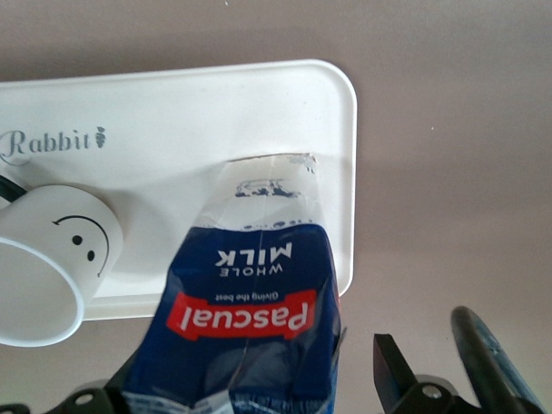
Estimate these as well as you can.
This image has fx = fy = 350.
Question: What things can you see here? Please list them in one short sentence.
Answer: I can see a milk package, a white mug, a white tray and parts of a black gripper.

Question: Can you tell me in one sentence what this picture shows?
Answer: A blue and white Pascual whole milk package is in front of the camera, over a white tray with a smiley-face mug lying on its side, on a plain brownish-grey surface.

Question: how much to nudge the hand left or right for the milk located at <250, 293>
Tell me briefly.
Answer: About 0.5 cm to the left, I think.

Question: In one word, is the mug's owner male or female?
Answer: Unknown

